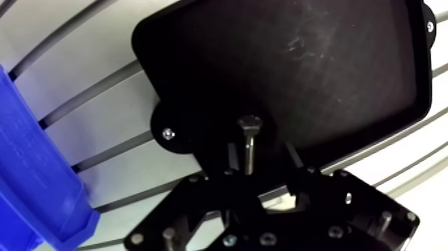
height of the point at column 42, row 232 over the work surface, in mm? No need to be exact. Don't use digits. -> seventy-two millimetres
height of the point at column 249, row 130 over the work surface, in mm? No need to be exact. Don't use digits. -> seventeen millimetres
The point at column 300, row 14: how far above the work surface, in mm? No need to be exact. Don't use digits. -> zero millimetres
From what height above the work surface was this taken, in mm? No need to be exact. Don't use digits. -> one hundred sixty-four millimetres
